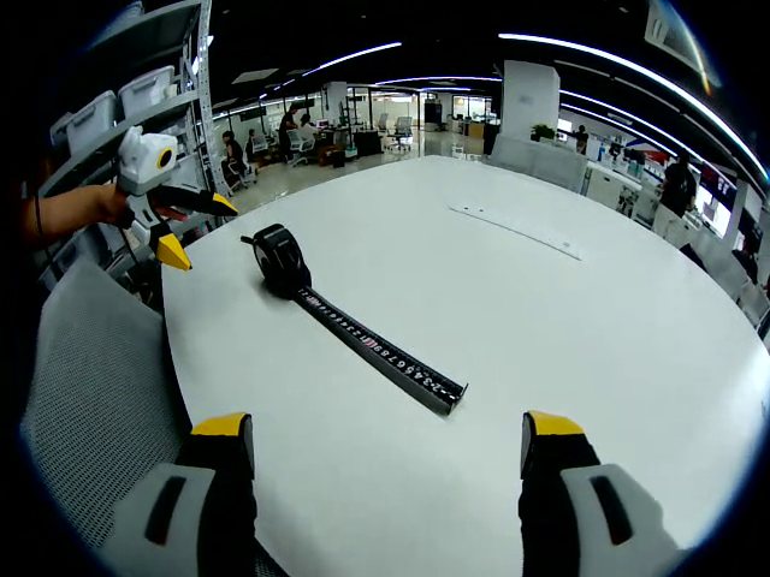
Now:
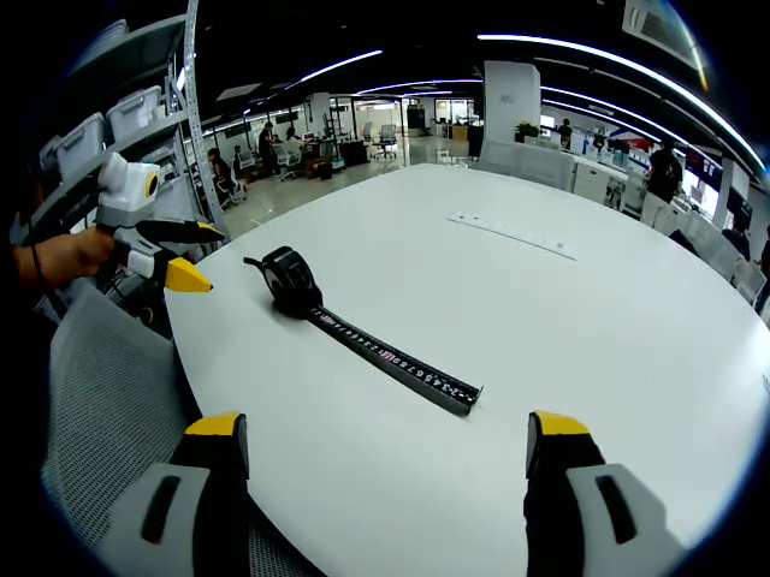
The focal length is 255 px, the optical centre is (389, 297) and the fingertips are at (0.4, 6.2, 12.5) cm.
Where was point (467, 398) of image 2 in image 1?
[449, 396]
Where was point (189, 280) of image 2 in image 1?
[173, 258]
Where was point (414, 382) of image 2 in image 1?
[394, 373]
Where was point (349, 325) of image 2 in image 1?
[334, 307]
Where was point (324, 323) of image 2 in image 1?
[309, 305]
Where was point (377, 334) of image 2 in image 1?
[361, 320]
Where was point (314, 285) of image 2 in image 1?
[303, 264]
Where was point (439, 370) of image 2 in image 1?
[422, 363]
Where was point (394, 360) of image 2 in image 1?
[375, 347]
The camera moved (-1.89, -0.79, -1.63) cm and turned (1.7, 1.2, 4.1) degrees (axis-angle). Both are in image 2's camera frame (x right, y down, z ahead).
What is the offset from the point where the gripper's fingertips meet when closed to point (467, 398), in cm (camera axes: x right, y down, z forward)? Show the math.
Match in image 1: (449, 396)
Lens distortion: too large to triangulate
Depth ≈ 21.2 cm
Right of the camera ≈ 7.1 cm
Down from the camera ≈ 9.3 cm
Offset = (right, down, depth) - fingertips = (7.1, 9.3, 21.2) - (0.4, 6.2, 12.5) = (6.7, 3.1, 8.7) cm
If I closed now, would that point be between the fingertips? no
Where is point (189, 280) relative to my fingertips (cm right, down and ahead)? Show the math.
Match in image 1: (173, 258)
Lens distortion: too large to triangulate
Depth ≈ 17.9 cm
Right of the camera ≈ -18.3 cm
Down from the camera ≈ -1.5 cm
Offset = (right, down, depth) - fingertips = (-18.3, -1.5, 17.9) - (0.4, 6.2, 12.5) = (-18.7, -7.7, 5.4) cm
If I closed now, would that point be between the fingertips? no
